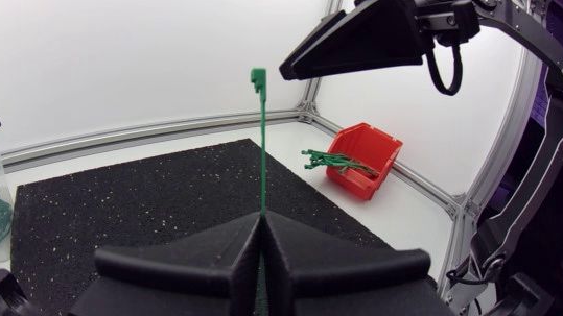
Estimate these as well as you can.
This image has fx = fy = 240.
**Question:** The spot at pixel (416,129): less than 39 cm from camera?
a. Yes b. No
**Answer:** b

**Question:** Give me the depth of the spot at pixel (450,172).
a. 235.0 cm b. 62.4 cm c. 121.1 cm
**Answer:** b

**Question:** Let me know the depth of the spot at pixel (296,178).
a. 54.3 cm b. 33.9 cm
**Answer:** a

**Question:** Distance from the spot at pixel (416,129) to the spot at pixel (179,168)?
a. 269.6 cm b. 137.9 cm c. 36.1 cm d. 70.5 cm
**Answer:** d

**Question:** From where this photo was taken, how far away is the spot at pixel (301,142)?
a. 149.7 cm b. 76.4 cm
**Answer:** b

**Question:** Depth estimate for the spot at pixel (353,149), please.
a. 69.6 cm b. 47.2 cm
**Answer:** a

